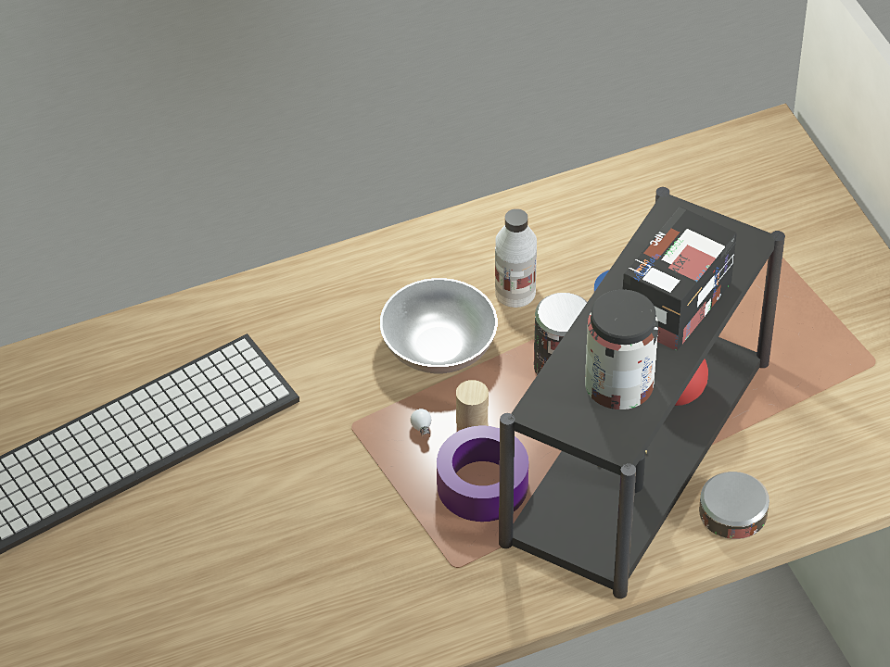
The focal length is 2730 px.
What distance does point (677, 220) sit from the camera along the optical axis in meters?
3.26

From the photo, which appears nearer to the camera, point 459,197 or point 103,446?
point 103,446

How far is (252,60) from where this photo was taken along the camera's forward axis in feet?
17.40

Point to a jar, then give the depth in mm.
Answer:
(621, 349), 3104 mm

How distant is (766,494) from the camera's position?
132.85 inches

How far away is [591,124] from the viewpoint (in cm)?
518.0

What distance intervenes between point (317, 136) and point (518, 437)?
5.885 feet

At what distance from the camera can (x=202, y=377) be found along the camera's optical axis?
3.53 metres

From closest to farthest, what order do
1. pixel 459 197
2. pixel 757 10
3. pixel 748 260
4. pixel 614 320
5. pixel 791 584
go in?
pixel 614 320
pixel 748 260
pixel 791 584
pixel 459 197
pixel 757 10

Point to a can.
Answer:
(733, 505)

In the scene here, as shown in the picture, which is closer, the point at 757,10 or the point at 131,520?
the point at 131,520

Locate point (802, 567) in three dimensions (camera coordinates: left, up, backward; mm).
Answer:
(-583, -382, -4449)

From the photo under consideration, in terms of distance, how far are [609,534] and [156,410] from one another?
1.990 feet

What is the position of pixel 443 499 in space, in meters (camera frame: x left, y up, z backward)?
(0.002, -0.207, -3.402)

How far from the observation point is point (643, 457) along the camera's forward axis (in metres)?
3.35

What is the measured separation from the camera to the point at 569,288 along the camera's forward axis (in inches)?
143.49

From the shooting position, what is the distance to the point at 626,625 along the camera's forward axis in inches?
174.50

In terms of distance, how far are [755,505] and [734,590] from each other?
113.7 centimetres

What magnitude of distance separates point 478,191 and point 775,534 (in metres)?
1.80
